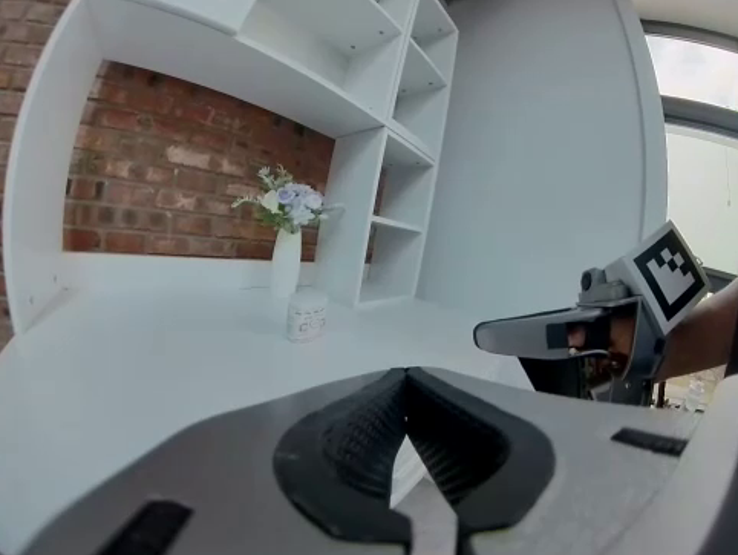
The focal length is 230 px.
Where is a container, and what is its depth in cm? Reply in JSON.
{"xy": [308, 315], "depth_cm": 38.2}
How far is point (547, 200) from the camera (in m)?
0.900
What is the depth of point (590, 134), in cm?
78.4
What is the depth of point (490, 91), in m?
1.024
